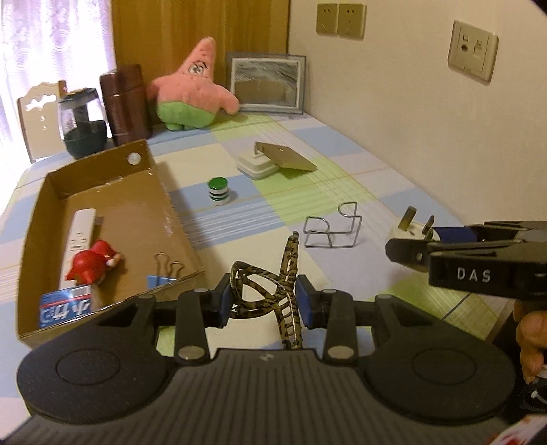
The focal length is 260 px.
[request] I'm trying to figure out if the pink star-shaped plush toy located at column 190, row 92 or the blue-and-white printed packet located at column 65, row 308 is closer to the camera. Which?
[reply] The blue-and-white printed packet.
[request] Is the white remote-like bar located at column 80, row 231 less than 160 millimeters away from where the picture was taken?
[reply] Nope.
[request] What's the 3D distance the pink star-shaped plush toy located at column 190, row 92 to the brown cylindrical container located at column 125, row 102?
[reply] 157 millimeters.
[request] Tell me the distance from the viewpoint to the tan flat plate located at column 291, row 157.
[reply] 448 millimeters.
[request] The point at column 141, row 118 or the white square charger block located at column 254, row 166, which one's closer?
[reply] The white square charger block located at column 254, row 166.
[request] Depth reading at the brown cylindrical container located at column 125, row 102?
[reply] 480 millimeters.
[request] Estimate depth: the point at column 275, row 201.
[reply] 393 millimeters.
